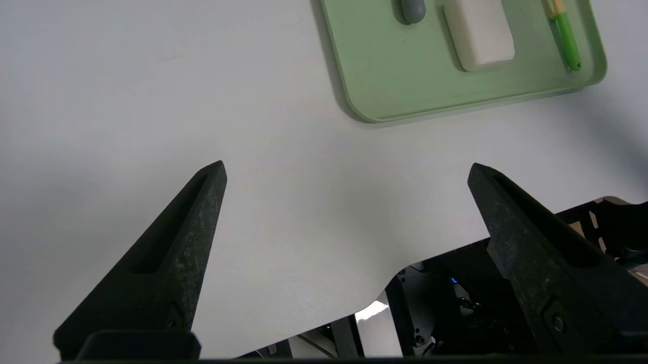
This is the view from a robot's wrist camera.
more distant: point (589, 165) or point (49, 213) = point (589, 165)
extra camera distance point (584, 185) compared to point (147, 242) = 31.6 cm
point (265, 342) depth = 27.2 cm
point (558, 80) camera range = 40.8 cm
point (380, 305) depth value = 40.1 cm
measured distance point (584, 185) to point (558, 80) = 13.6 cm
